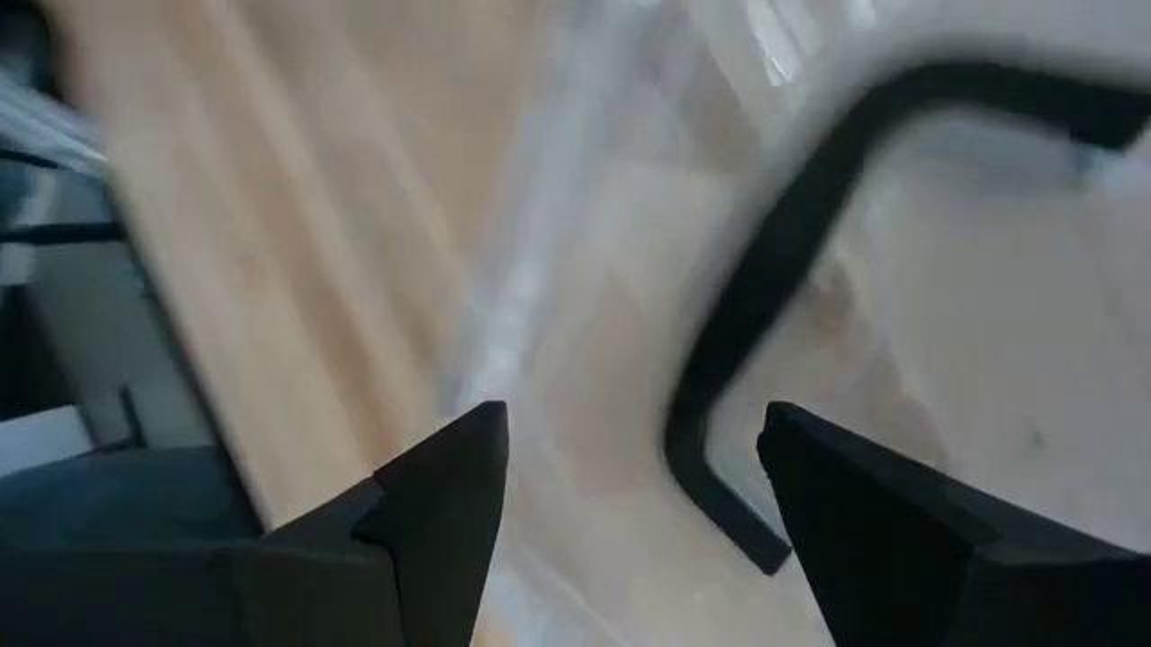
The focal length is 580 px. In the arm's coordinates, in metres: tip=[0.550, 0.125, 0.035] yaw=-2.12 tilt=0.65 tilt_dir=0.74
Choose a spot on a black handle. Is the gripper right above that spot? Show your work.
Black handle: pixel (790, 286)
Spot straight below the gripper: (713, 384)
Offset right in the picture ≈ 0.016 m
Offset up in the picture ≈ 0.024 m
Picture right, in the arm's axes = (cos(yaw), sin(yaw)) = (cos(-2.12), sin(-2.12)) = (-0.522, -0.853)
Picture up, in the arm's axes = (-sin(yaw), cos(yaw)) = (0.853, -0.522)
Move = offset right * picture right + offset up * picture up = 0.016 * (-0.522, -0.853) + 0.024 * (0.853, -0.522) = (0.012, -0.026) m
New position = tip + move = (0.550, 0.125) + (0.012, -0.026) = (0.562, 0.099) m
Length of the move = sqrt(0.012^2 + (-0.026)^2) = 0.029 m
Lined up (within 0.02 m)? 0.029 >= 0.02, so no
